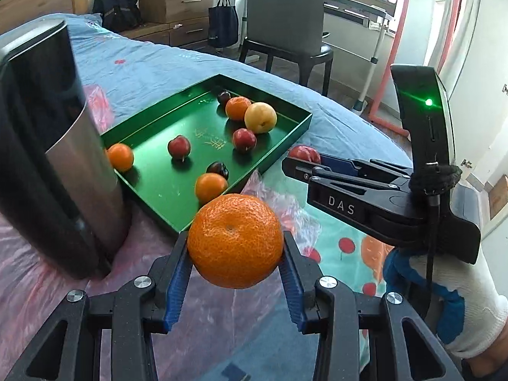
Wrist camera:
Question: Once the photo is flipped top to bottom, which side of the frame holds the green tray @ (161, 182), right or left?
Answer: left

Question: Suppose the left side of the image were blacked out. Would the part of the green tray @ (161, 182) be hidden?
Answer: yes

